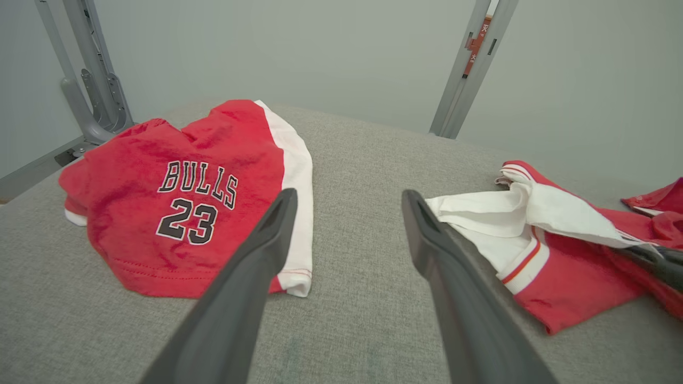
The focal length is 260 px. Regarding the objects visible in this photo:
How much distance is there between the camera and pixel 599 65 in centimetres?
58.0

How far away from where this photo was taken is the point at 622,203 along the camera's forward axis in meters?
0.339

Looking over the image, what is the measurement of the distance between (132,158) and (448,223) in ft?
0.872

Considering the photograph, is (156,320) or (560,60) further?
(560,60)

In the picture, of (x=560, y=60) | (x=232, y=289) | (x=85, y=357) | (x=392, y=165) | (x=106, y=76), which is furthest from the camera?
(x=106, y=76)

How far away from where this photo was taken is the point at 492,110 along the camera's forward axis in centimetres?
68.4

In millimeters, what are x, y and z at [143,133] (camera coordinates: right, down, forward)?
(-157, -40, 204)

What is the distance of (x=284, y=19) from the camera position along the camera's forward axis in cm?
64.2

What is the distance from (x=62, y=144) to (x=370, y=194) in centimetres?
96.3

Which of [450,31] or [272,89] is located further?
[272,89]

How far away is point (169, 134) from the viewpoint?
21.0 cm

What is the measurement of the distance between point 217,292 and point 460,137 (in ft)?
2.594

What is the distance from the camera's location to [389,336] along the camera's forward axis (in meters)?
0.171

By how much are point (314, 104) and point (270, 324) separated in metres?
0.677

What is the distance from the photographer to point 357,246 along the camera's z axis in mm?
220

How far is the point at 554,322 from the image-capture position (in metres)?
0.176

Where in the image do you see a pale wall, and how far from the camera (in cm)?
[320,48], 67.2 cm

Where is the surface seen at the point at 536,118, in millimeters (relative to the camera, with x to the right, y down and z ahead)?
(517, -171, 675)
